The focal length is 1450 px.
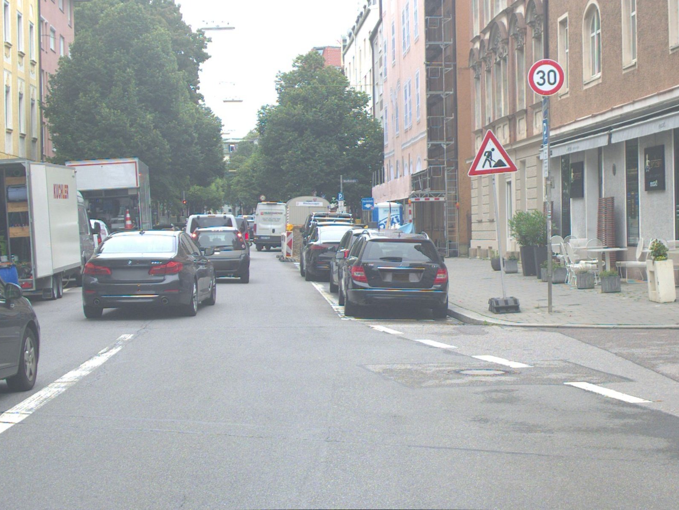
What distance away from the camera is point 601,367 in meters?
15.5

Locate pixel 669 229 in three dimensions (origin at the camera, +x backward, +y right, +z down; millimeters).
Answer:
(-30267, 6891, -528)

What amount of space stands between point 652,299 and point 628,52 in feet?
33.4

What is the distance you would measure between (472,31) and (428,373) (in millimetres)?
45886

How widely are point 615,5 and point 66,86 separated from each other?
49483 mm

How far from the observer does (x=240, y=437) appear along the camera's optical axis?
10689mm

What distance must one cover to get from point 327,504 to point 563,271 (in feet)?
84.5

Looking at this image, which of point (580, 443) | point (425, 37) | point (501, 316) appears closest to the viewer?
point (580, 443)

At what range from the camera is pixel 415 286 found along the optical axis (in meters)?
23.9

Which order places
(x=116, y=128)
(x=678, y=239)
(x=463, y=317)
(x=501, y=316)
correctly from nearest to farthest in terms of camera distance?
(x=501, y=316)
(x=463, y=317)
(x=678, y=239)
(x=116, y=128)

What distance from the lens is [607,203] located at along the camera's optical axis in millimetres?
36669

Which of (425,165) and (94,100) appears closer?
(425,165)

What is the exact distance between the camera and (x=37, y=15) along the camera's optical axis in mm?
69702

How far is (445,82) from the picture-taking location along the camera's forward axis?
67438 mm

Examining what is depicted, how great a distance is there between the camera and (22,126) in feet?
216

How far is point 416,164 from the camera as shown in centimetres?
6900

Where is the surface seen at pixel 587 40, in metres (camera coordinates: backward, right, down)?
(-37.84, 6.46, -5.56)

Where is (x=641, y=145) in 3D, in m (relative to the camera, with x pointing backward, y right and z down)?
(-32.62, 6.78, -2.45)

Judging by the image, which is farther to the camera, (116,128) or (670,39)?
(116,128)

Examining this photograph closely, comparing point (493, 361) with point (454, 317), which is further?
point (454, 317)

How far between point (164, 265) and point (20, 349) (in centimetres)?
1049

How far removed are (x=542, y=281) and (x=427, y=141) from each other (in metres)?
30.5

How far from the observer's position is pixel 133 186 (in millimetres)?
51316
